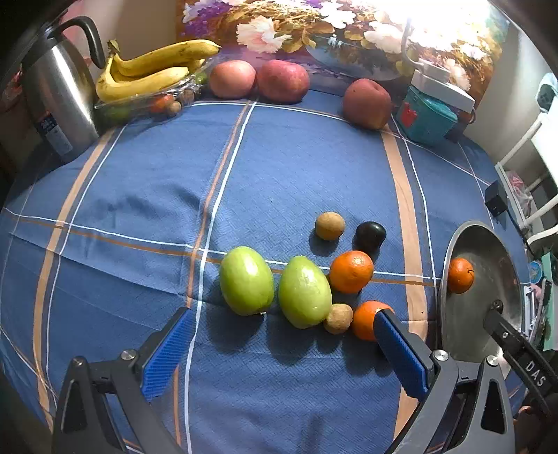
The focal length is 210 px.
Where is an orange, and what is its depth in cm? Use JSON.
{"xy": [351, 271], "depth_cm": 15.3}
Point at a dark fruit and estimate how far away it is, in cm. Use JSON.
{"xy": [370, 235], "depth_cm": 18.0}
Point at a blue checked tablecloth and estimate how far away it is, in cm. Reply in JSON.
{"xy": [279, 167], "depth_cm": 21.8}
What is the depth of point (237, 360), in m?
0.148
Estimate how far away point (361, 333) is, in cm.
14.7
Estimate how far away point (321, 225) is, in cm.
18.1
